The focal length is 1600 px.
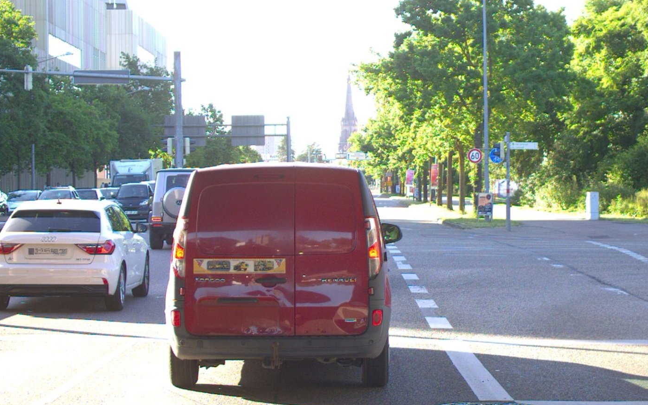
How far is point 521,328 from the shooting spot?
1829 centimetres

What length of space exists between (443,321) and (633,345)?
332 cm

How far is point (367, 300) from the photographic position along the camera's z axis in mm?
11874

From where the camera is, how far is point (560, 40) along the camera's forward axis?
216 ft

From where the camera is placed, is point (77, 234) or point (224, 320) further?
point (77, 234)

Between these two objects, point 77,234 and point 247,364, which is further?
point 77,234

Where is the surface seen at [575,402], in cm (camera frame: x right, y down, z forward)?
(186, 148, 1182)

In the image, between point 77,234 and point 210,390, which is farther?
point 77,234

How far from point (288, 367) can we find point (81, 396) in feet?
5.15

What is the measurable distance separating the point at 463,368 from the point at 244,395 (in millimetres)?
2629

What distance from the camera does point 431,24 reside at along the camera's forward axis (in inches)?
2727

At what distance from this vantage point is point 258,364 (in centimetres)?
1191

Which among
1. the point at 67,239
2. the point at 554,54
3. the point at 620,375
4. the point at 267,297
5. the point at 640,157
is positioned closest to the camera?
the point at 267,297

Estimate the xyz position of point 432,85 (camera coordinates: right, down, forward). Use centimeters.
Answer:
(485, -521, 7150)

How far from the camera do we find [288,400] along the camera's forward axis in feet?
39.1

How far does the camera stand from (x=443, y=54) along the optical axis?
67.0 metres

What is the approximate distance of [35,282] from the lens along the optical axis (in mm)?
19532

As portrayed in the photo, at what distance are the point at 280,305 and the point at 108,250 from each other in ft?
27.2

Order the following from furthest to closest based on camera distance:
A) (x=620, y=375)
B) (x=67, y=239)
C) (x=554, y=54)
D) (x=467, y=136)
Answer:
1. (x=467, y=136)
2. (x=554, y=54)
3. (x=67, y=239)
4. (x=620, y=375)

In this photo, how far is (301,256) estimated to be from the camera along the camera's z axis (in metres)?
11.8

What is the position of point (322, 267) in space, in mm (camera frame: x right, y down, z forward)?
(-13, 478, 11857)

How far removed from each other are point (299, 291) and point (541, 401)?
2.00 meters

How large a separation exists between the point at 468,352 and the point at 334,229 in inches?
159
